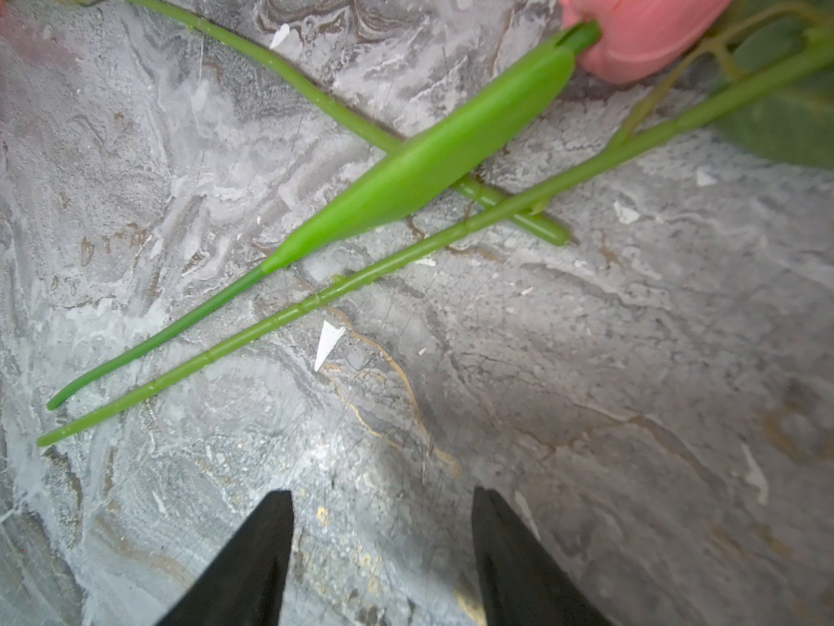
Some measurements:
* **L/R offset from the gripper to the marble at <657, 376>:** right 7.5 cm
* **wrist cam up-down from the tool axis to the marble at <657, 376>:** up 2.9 cm
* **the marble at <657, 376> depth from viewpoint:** 9.7 cm
